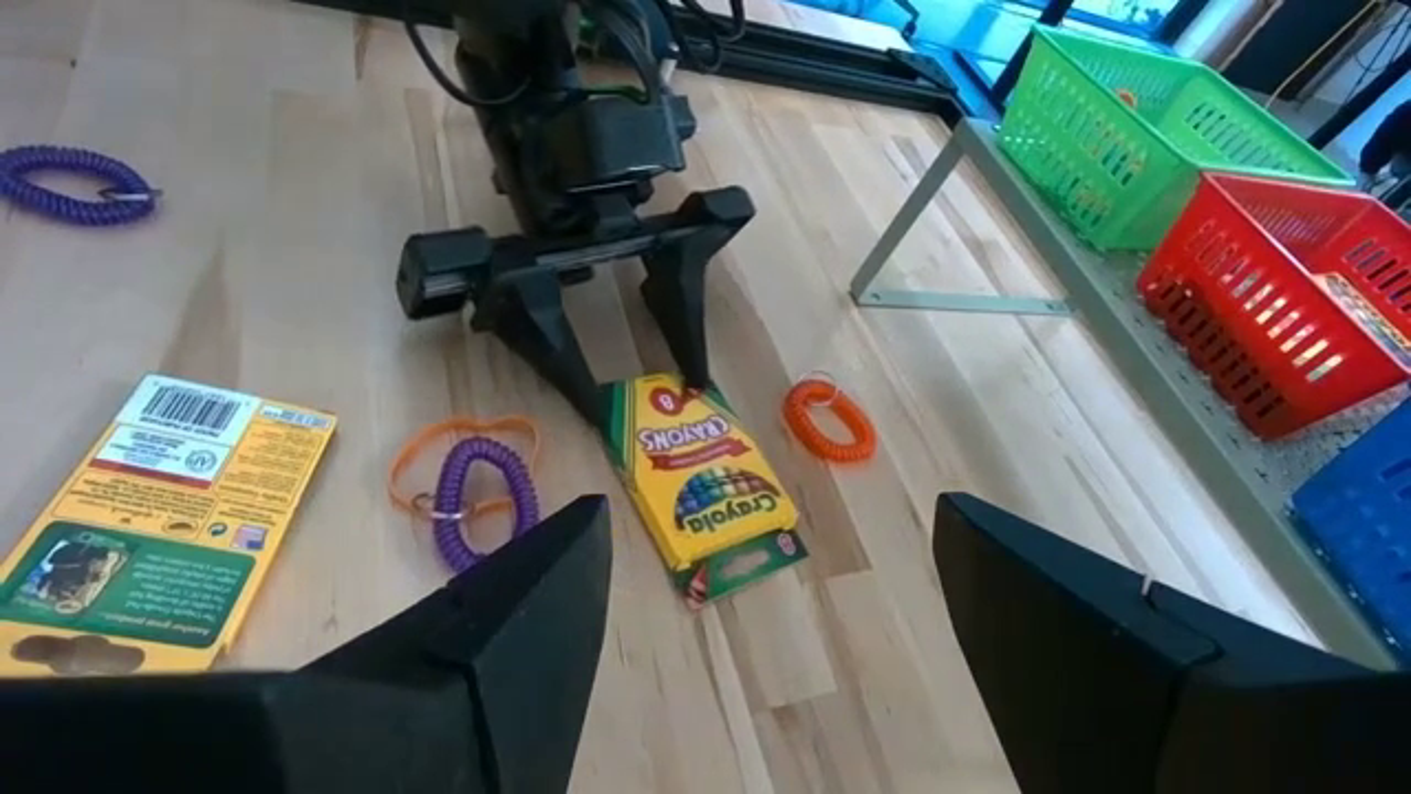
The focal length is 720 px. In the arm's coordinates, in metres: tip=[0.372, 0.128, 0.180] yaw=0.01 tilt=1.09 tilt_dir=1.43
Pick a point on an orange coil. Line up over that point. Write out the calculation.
Orange coil: pixel (816, 393)
Where the gripper would land: (599, 787)
Offset right in the image ~ 0.099 m
Offset up in the image ~ 0.205 m
Image right, in the arm's axes = (cos(yaw), sin(yaw)) = (cos(0.01), sin(0.01)) = (1.000, 0.010)
Image up, in the arm's axes = (-sin(yaw), cos(yaw)) = (-0.010, 1.000)
Move = offset right * image right + offset up * image up = 0.099 * (1.000, 0.010) + 0.205 * (-0.010, 1.000) = (0.097, 0.206) m
Target = tip + move = (0.372, 0.128) + (0.097, 0.206) = (0.469, 0.334) m
Length of the move = sqrt(0.097**2 + 0.206**2) = 0.228 m
Already lined up (within 0.02 m)? 0.228 >= 0.02, so no
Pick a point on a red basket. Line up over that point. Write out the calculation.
Red basket: pixel (1275, 276)
Where the gripper would land: (599, 787)
Offset right in the image ~ 0.212 m
Offset up in the image ~ 0.150 m
Image right, in the arm's axes = (cos(yaw), sin(yaw)) = (cos(0.01), sin(0.01)) = (1.000, 0.010)
Image up, in the arm's axes = (-sin(yaw), cos(yaw)) = (-0.010, 1.000)
Move = offset right * image right + offset up * image up = 0.212 * (1.000, 0.010) + 0.150 * (-0.010, 1.000) = (0.210, 0.152) m
Target = tip + move = (0.372, 0.128) + (0.210, 0.152) = (0.582, 0.280) m
Length of the move = sqrt(0.210**2 + 0.152**2) = 0.259 m
Already lined up (within 0.02 m)? 0.259 >= 0.02, so no
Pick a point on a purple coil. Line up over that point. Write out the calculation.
Purple coil: pixel (128, 197)
Where the gripper would land: (599, 787)
Offset right in the image ~ -0.247 m
Offset up in the image ~ 0.221 m
Image right, in the arm's axes = (cos(yaw), sin(yaw)) = (cos(0.01), sin(0.01)) = (1.000, 0.010)
Image up, in the arm's axes = (-sin(yaw), cos(yaw)) = (-0.010, 1.000)
Move = offset right * image right + offset up * image up = -0.247 * (1.000, 0.010) + 0.221 * (-0.010, 1.000) = (-0.249, 0.219) m
Target = tip + move = (0.372, 0.128) + (-0.249, 0.219) = (0.123, 0.347) m
Length of the move = sqrt((-0.249)**2 + 0.219**2) = 0.332 m
Already lined up (within 0.02 m)? 0.332 >= 0.02, so no
